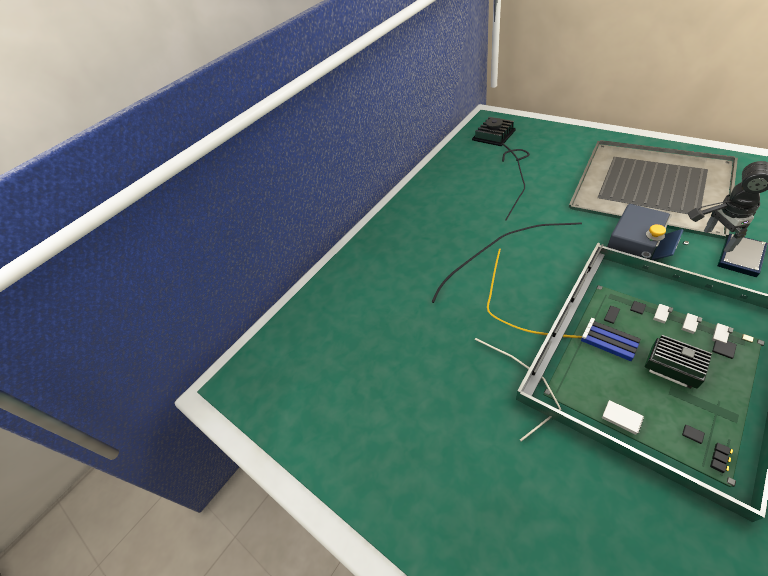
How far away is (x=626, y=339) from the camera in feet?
3.694

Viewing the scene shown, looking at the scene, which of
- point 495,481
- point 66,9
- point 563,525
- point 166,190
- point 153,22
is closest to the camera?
point 563,525

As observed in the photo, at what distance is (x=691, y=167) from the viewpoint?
156.0cm

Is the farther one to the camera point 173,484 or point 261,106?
point 173,484

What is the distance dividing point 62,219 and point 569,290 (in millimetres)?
1410

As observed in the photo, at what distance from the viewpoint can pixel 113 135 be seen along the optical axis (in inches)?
37.92

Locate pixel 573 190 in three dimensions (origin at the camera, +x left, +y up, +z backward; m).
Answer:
(-0.756, 0.389, -1.597)

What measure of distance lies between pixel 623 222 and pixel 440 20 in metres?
1.221

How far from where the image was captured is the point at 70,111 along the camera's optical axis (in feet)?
4.600

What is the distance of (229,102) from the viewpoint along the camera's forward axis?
1.163m

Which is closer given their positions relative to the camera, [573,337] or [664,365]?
[664,365]

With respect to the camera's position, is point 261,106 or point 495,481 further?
point 261,106

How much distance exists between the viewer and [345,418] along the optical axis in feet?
3.739

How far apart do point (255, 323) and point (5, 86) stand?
1.063 metres

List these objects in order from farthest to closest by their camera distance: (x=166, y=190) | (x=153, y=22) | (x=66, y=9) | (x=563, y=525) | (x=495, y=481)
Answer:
(x=153, y=22)
(x=66, y=9)
(x=166, y=190)
(x=495, y=481)
(x=563, y=525)

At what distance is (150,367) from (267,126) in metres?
0.858

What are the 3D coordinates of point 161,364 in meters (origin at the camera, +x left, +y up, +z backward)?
(0.724, -0.249, -1.305)

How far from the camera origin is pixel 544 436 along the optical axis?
3.344 feet

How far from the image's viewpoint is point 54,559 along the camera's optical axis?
171.8cm

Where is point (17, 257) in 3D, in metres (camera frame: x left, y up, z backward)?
(0.825, 0.069, -0.902)

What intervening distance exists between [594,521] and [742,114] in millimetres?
2077

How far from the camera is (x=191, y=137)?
1.113 metres

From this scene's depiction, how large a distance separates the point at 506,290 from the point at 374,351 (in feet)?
1.586
